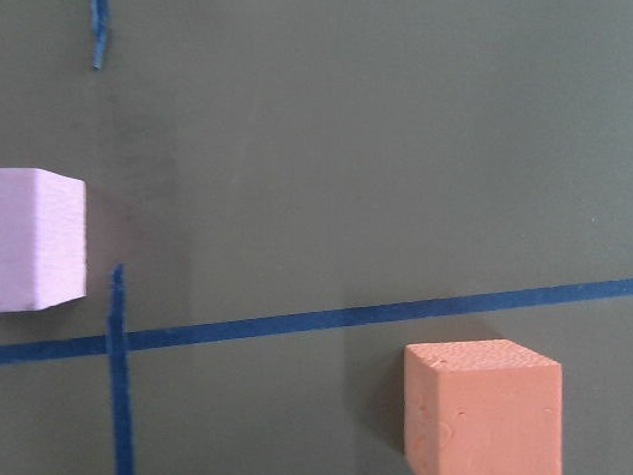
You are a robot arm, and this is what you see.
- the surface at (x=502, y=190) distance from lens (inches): 12.3
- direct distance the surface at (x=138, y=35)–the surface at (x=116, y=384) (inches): 7.2
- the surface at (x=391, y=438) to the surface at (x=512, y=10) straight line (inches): 9.9
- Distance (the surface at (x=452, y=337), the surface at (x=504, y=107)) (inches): 5.3
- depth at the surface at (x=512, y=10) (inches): 12.4
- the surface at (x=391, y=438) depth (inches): 12.0
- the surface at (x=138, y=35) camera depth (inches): 11.7
